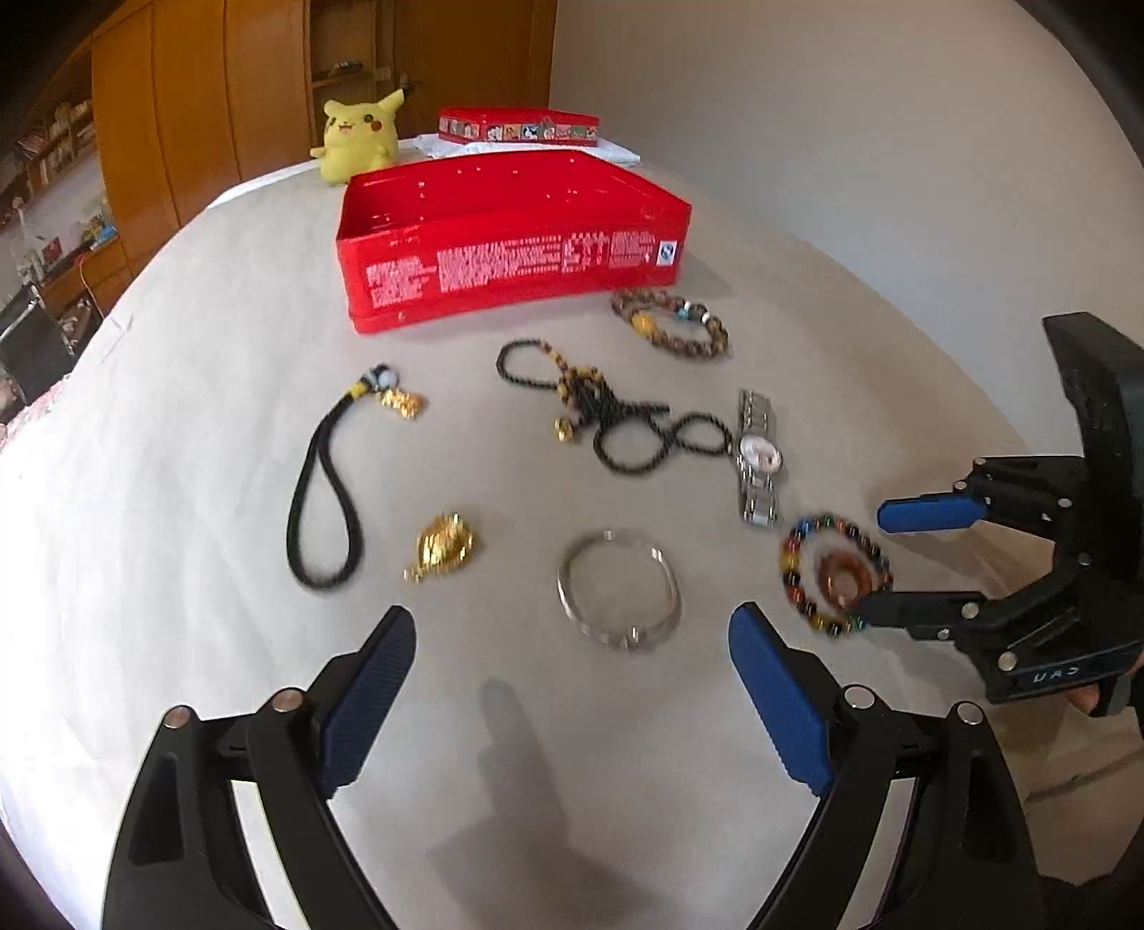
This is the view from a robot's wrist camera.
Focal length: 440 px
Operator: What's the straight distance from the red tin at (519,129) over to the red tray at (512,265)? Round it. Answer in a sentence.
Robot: The distance from the red tin at (519,129) to the red tray at (512,265) is 55 cm.
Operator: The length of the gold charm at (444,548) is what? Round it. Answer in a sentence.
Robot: Based on the photo, the length of the gold charm at (444,548) is estimated at 3 cm.
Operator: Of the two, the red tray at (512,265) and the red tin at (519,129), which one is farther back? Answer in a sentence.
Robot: Given the red tray at (512,265) and the red tin at (519,129), the farther one from the lens is the red tin.
